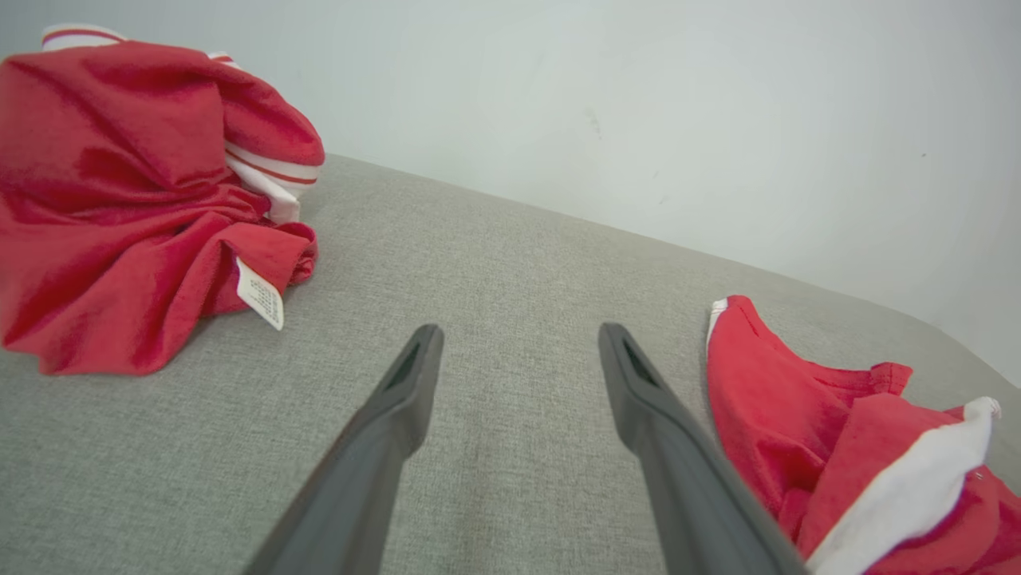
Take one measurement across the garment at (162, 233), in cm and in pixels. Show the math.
Physical span ≈ 14.1 cm
Edge pixels: (162, 45), (162, 366)
Apparent span = 366 − 45 = 321 px
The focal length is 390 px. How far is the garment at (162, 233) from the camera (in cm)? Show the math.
Distance from the camera = focal length × physical span ÷ apparent span = 390 × 14.1 ÷ 321 = 17.1 cm
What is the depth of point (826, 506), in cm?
16.3
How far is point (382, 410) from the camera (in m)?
0.07
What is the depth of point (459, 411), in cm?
18.7
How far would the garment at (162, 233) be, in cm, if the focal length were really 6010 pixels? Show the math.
Distance from the camera = focal length × physical span ÷ apparent span = 6010 × 14.1 ÷ 321 = 264.0 cm
